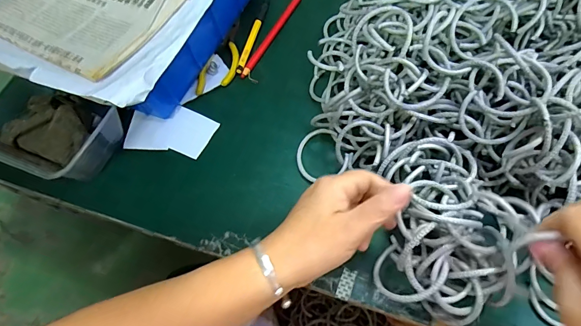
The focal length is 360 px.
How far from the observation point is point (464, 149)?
331 millimetres

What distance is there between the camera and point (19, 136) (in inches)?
15.48

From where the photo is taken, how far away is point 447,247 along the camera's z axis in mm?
274

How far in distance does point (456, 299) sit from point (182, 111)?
0.348m

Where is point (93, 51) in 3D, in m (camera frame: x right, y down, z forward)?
(-0.188, -0.108, 0.358)

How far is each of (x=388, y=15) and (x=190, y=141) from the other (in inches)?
10.06

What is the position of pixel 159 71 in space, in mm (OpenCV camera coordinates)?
(-121, -86, 344)

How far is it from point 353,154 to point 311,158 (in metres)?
0.047

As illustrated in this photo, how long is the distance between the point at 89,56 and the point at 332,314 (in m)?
0.464

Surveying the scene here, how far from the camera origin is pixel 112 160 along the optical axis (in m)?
0.448

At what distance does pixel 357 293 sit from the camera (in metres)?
0.338

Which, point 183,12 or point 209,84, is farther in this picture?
point 209,84

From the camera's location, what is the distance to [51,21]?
0.393 m

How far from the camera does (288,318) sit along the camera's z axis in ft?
1.949

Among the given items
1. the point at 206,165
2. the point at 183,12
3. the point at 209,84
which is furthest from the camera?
the point at 209,84

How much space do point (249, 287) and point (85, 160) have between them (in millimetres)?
241

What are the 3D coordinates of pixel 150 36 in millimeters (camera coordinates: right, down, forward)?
(-137, -126, 365)

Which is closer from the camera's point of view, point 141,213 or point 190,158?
point 190,158

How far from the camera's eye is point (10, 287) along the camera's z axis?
1.133m

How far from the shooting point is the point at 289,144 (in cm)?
41.0

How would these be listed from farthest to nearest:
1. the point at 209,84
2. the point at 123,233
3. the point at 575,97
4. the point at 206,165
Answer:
the point at 123,233, the point at 209,84, the point at 206,165, the point at 575,97

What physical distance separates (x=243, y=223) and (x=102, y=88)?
184 mm

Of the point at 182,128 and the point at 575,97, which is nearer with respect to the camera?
the point at 575,97
